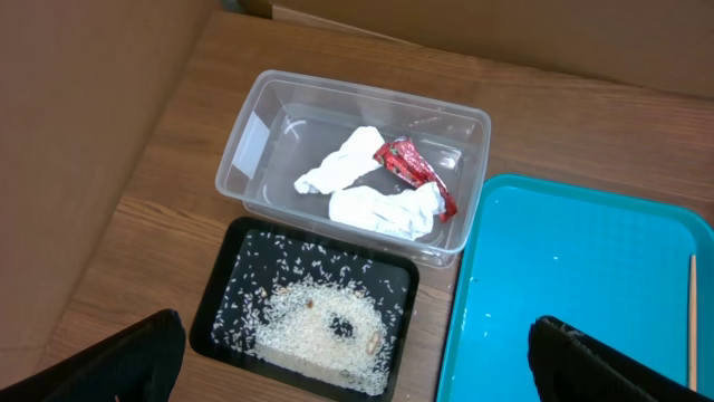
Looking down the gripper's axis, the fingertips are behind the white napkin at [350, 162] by 41.9 cm.
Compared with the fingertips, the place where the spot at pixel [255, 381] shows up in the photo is lower.
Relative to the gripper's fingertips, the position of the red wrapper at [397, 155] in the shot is higher.
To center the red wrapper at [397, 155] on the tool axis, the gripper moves 5.4 cm right and 9.5 cm down.
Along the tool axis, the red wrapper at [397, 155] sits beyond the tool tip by 41.6 cm.
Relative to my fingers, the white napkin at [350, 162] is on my left.
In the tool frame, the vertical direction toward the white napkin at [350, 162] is down.
